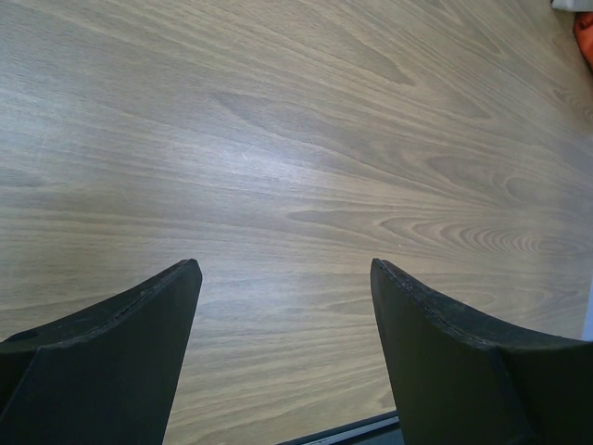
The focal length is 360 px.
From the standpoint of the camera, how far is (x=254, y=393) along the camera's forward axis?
0.265 meters

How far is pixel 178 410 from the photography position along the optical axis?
0.764 feet

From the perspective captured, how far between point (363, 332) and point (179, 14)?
0.276m

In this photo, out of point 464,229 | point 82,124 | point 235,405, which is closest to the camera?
point 82,124

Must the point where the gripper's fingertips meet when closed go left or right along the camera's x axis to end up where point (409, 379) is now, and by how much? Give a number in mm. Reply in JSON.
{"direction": "right", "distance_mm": 37}

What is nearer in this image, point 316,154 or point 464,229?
point 316,154

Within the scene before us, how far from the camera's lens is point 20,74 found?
170 mm

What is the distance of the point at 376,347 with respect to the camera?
33.6 centimetres

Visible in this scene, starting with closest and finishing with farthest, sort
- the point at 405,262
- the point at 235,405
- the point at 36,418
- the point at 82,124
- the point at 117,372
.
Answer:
the point at 36,418 → the point at 117,372 → the point at 82,124 → the point at 235,405 → the point at 405,262

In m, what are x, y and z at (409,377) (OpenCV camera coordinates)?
(0.031, 0.043, 0.102)

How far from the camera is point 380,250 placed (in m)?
0.324

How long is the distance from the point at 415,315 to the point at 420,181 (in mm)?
271

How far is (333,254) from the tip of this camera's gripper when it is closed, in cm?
14.7

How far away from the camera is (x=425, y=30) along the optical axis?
32.5 cm

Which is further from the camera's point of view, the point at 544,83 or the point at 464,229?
the point at 544,83

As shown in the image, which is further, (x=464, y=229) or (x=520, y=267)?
(x=520, y=267)

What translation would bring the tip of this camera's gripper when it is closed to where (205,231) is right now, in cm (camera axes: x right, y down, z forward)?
(-5.4, -1.4, 8.1)

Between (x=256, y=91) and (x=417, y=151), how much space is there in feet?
0.563

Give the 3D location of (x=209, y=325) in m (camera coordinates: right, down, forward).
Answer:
(-0.059, 0.065, 0.239)

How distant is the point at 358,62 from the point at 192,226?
182 millimetres

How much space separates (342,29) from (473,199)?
0.237 meters

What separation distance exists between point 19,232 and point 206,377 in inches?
5.50

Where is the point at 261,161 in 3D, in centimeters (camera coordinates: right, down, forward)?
(-2.5, -4.5, 24.7)

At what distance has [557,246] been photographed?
54.7cm

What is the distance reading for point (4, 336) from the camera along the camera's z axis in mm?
177

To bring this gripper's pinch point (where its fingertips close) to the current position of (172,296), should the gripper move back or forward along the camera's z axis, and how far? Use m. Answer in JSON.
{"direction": "back", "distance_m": 0.030}

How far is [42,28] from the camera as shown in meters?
0.172
